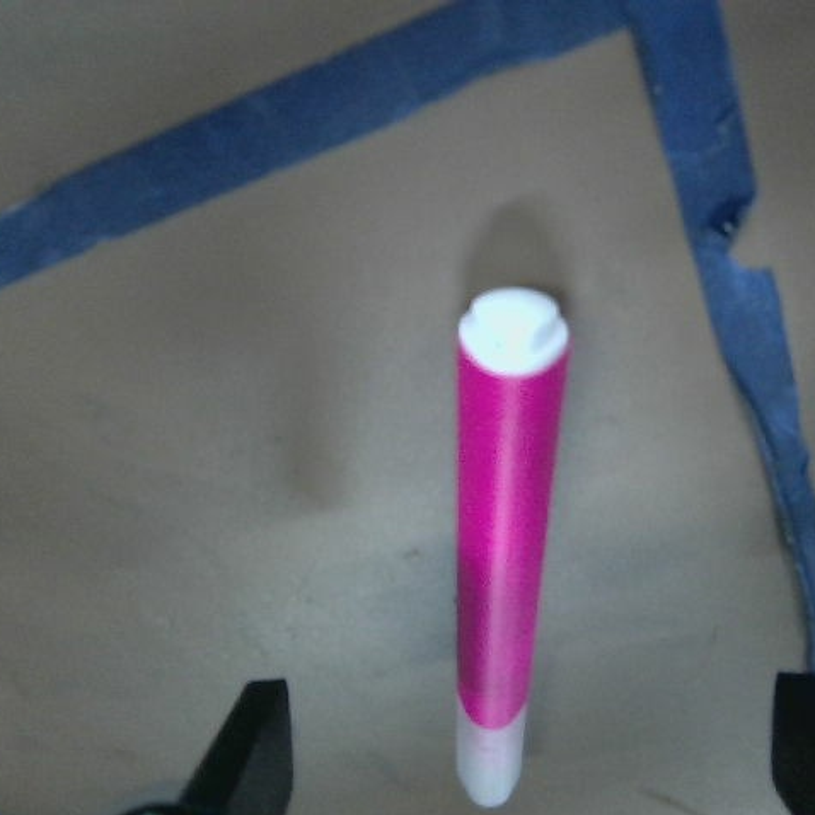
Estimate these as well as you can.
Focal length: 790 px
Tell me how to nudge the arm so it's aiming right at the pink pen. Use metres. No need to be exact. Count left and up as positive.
(0.01, 0.07)
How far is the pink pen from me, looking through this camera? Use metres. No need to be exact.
0.11
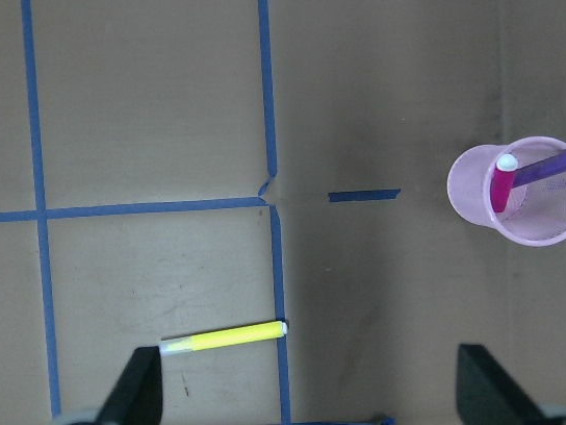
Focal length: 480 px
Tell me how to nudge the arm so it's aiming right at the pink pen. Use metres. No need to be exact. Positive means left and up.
(-0.17, 0.04)
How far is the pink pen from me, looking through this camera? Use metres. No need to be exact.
0.38
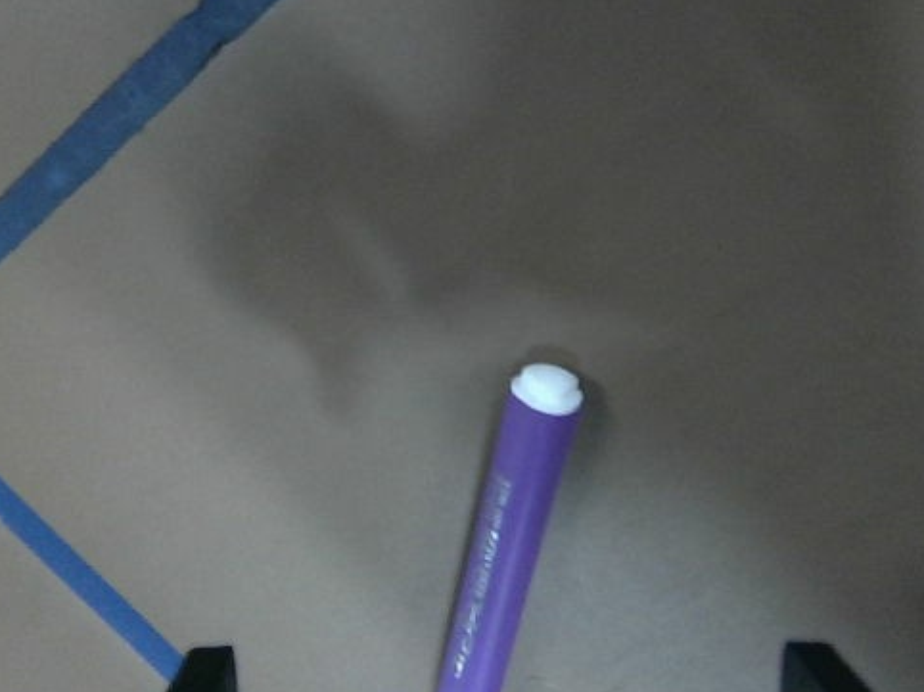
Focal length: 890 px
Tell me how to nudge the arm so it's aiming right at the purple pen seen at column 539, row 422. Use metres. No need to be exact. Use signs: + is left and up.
(-0.01, 0.04)
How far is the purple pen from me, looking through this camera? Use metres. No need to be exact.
0.19
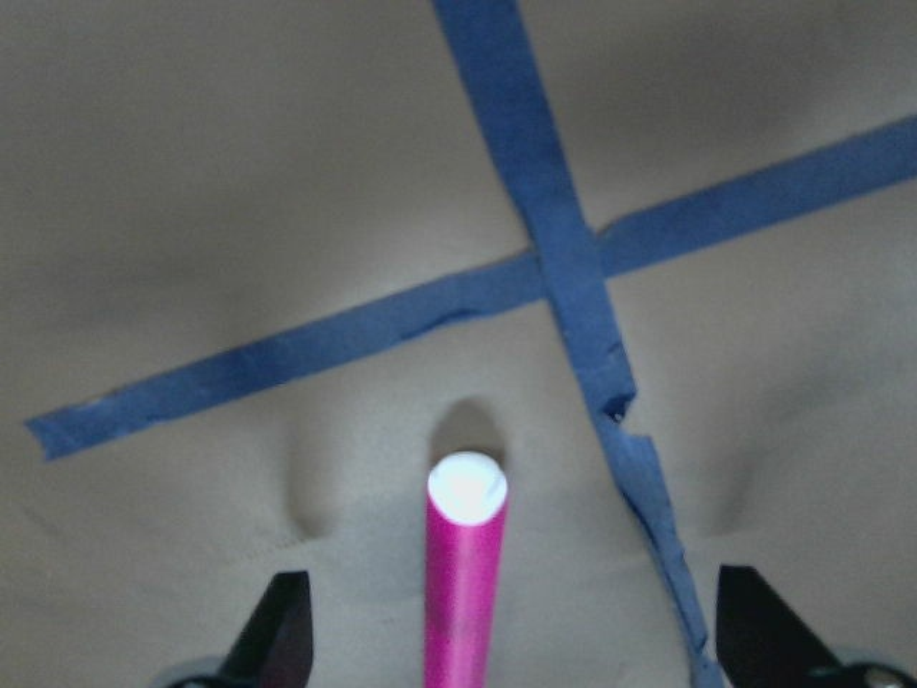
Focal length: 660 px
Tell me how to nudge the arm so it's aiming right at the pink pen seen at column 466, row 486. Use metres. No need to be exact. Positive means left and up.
(0.01, 0.04)
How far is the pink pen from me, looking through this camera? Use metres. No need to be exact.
0.12
